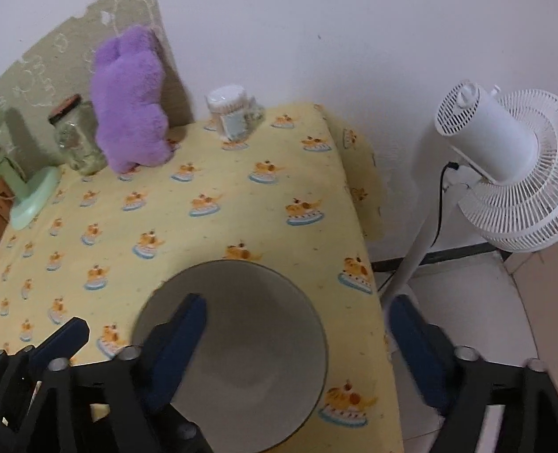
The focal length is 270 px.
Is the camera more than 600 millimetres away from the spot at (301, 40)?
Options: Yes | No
No
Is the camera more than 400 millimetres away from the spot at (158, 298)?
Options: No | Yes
No
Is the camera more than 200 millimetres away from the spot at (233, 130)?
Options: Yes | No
Yes
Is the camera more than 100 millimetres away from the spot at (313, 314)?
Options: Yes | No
Yes
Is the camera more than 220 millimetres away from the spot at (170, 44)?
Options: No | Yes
Yes
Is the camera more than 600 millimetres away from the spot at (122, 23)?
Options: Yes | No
No
